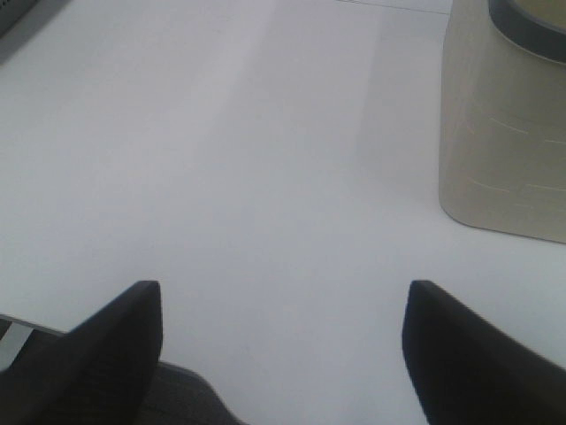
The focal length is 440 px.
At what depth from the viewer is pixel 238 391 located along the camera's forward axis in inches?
13.31

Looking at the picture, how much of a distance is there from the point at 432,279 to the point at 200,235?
0.216m

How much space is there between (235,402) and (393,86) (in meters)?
0.406

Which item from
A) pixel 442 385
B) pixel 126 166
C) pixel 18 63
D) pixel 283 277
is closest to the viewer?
pixel 442 385

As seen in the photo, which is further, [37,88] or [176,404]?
[37,88]

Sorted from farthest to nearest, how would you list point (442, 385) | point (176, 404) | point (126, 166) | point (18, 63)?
point (18, 63) > point (126, 166) > point (176, 404) > point (442, 385)

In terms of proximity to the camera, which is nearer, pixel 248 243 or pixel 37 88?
pixel 248 243

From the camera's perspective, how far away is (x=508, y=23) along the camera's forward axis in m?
0.260

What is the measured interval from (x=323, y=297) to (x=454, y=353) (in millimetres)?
297

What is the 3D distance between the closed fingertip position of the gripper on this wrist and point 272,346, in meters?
0.255

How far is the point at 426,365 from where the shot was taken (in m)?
0.106

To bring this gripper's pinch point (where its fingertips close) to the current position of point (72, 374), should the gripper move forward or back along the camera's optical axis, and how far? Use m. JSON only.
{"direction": "back", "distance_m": 0.047}

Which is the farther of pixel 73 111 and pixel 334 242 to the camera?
pixel 73 111

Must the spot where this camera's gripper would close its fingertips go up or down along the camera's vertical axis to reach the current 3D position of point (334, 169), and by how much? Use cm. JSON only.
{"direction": "up", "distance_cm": 6.1}

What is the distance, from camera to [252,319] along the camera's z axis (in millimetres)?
373

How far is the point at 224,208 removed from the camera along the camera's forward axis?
443 millimetres

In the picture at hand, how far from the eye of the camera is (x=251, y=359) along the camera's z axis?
35.3 cm

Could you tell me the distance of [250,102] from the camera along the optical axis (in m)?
0.540

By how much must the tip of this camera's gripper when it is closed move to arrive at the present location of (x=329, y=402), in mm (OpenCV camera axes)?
(34, 122, 213)

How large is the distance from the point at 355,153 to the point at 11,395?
44.4 cm

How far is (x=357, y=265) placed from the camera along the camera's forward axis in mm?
403

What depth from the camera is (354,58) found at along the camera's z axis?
0.591 metres

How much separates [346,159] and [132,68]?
0.311 m

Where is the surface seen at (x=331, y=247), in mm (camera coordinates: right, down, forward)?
(45, 47, 414)

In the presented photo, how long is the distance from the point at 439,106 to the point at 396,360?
31.4cm

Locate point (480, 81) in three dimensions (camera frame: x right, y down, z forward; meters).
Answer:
(0.137, -0.080, 0.310)

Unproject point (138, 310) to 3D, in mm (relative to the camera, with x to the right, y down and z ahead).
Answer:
(-33, 25, 100)
